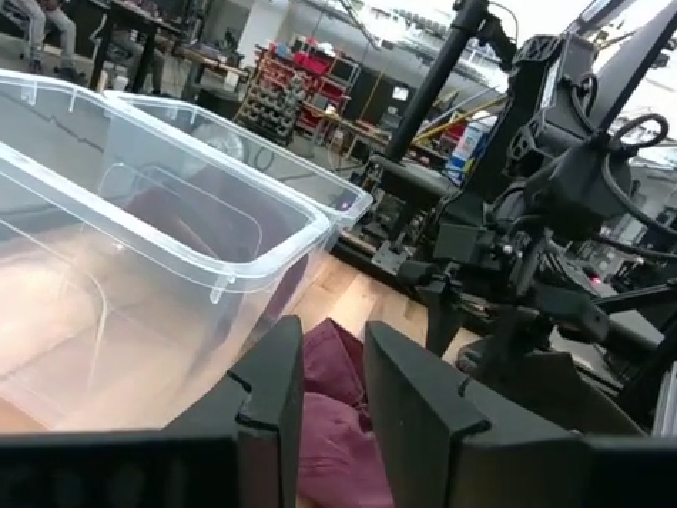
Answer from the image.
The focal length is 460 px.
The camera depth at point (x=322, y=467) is eleven inches.
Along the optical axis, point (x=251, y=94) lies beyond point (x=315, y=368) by one hundred forty-seven inches.
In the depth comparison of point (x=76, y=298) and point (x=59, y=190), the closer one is point (x=59, y=190).
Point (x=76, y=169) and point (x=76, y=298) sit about nine inches from each other.
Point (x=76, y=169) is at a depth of sixteen inches.
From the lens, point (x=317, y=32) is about one hundred seventy-eight inches away.
